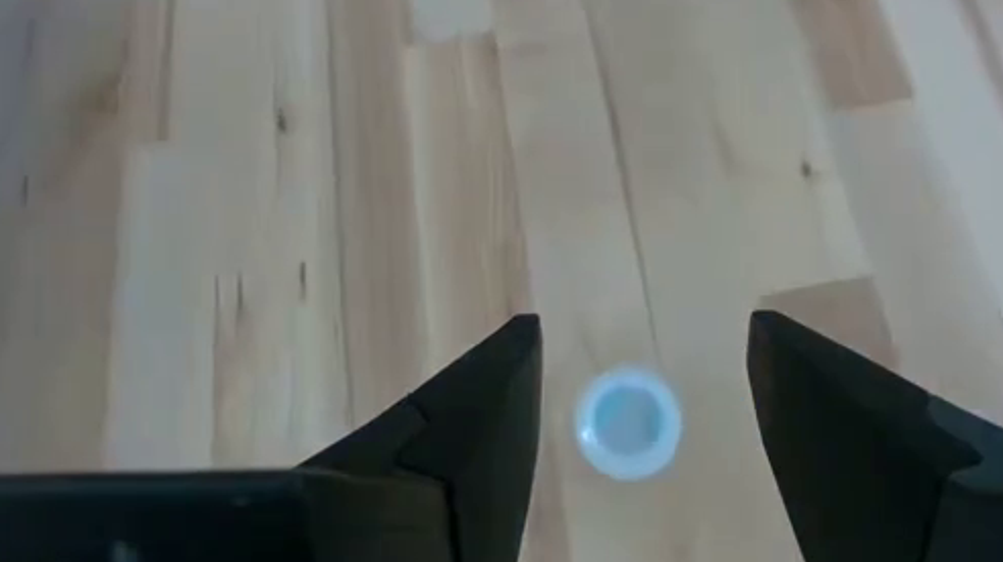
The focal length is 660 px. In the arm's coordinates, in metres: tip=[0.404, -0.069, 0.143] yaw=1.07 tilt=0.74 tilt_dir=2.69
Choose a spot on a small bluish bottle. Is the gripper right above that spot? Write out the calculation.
Small bluish bottle: pixel (630, 422)
Spot straight below the gripper: (635, 410)
Error right in the picture ≈ -0.002 m
Error up in the picture ≈ -0.003 m
Picture right, in the arm's axes = (cos(yaw), sin(yaw)) = (cos(1.07), sin(1.07)) = (0.480, 0.877)
Picture up, in the arm's axes = (-sin(yaw), cos(yaw)) = (-0.877, 0.480)
Move = error right × picture right + error up × picture up = -0.002 × (0.480, 0.877) + (-0.003) × (-0.877, 0.480) = (0.002, -0.003) m
New position = tip + move = (0.404, -0.069) + (0.002, -0.003) = (0.406, -0.072) m
Distance to move = √(0.002² + (-0.003)²) = 0.004 m
Lined up (within 0.02 m)? 0.004 < 0.02, so yes
